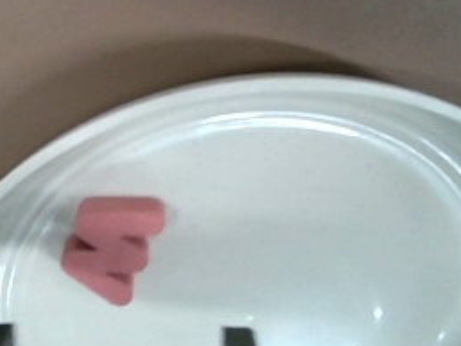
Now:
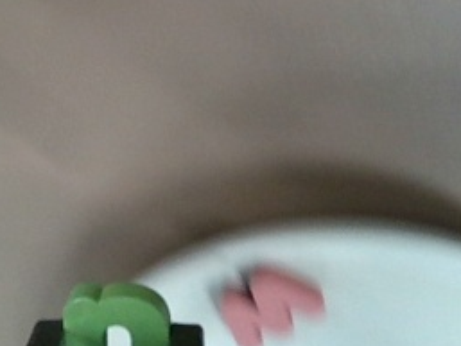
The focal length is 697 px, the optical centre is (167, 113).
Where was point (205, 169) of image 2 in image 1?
out of view
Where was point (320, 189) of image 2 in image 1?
[82, 89]
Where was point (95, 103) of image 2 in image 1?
out of view
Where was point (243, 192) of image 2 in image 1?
[8, 130]
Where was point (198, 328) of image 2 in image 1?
on the gripper
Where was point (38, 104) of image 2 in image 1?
out of view
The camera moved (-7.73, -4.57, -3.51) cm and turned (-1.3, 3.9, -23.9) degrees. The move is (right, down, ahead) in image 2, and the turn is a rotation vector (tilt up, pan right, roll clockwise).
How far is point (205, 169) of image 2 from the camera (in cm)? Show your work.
Same point in image 1: out of view, so can't triangulate
Estimated depth: about 21.9 cm
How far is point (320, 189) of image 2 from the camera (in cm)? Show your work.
Same point in image 1: (82, 89)
Lens distortion: small
Corrected for the turn = (82, 89) rotated by (1.3, -3.9, 23.9) degrees = (55, 31)
Shift in x = 55 - 320 = -265 px
Pixels from centre = 55 - 167 = -112 px
Depth = (focal length * move right - pixels from centre * move ahead) / shift = (697 * (-7.73) - (-112) * (-3.51)) / (-265) = (-5387.81 - 393.12) / (-265) = -5780.93 / (-265) = 21.8 cm
